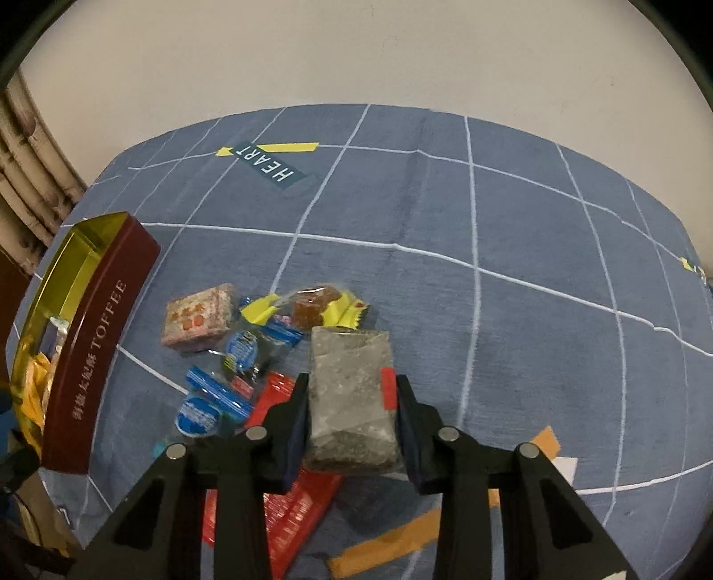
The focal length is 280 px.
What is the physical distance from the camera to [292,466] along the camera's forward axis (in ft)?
0.236

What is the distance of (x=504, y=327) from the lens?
0.467 feet

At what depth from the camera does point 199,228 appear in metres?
0.212

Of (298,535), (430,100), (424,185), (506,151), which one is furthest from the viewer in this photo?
(430,100)

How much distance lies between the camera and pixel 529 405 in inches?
4.72

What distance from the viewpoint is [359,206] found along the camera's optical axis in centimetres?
19.7

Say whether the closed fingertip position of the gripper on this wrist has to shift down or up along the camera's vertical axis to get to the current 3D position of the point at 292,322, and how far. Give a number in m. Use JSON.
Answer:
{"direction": "up", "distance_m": 0.029}

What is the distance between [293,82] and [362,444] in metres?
0.422

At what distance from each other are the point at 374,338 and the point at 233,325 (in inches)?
3.02

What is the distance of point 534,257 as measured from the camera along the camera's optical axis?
162 mm

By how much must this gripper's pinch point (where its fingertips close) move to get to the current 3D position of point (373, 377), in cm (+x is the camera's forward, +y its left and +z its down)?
(-2.5, -0.8, -0.9)

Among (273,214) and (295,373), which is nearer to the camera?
(295,373)

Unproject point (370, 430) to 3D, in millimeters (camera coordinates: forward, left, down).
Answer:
(89, -7, 43)

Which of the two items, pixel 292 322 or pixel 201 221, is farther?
pixel 201 221

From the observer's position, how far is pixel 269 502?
0.102m

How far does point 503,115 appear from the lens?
0.241 meters

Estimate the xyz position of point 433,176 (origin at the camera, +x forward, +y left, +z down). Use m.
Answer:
(0.208, -0.070, -0.113)

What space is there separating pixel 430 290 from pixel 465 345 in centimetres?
3.9

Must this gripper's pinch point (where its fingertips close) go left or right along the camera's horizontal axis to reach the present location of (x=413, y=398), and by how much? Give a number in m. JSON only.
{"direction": "right", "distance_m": 0.022}

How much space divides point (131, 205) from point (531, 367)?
1.513 feet

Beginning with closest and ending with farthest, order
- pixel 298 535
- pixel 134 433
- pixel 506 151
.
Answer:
pixel 298 535 < pixel 134 433 < pixel 506 151

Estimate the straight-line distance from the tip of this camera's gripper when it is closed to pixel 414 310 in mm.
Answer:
55

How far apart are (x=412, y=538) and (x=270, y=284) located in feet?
0.560

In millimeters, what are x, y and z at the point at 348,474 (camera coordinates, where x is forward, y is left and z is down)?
(91, 1, 63)

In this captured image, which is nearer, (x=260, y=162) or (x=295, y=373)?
(x=295, y=373)

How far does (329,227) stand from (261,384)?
116 millimetres

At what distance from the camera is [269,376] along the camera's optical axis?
0.443ft
